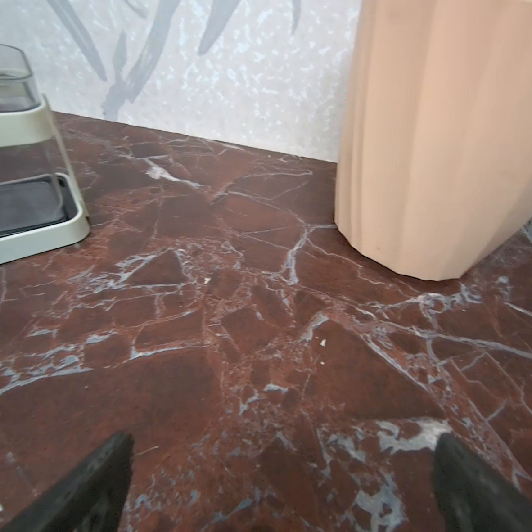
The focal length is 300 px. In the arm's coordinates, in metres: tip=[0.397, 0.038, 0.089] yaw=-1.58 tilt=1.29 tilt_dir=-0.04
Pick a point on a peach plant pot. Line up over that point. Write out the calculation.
Peach plant pot: at (466, 141)
Going straight down, the gripper lands at: (260, 511)
Error right in the image ≈ 0.105 m
Error up in the image ≈ 0.150 m
Image right, in the arm's axes = (cos(yaw), sin(yaw)) = (cos(-1.58), sin(-1.58)) = (-0.009, -1.000)
Image up, in the arm's axes = (-sin(yaw), cos(yaw)) = (1.000, -0.009)
Move = error right × image right + error up × image up = 0.105 × (-0.009, -1.000) + 0.150 × (1.000, -0.009) = (0.149, -0.106) m
Target = tip + move = (0.397, 0.038) + (0.149, -0.106) = (0.546, -0.068) m
Distance to move = √(0.149² + (-0.106)²) = 0.183 m
Lined up already (within 0.02 m)? 0.183 ≥ 0.02, so no
